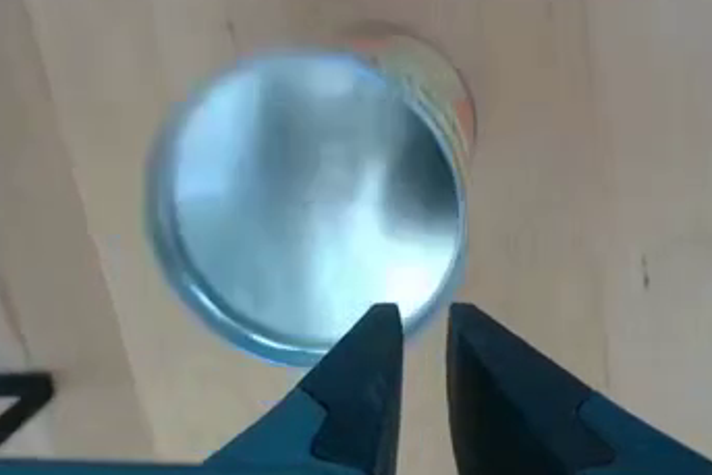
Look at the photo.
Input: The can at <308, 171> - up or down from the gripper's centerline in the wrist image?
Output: It's up.
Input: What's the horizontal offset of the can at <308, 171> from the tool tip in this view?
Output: I'd say 2.1cm left.
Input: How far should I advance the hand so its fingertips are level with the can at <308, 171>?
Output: 3.7cm along the approach axis.
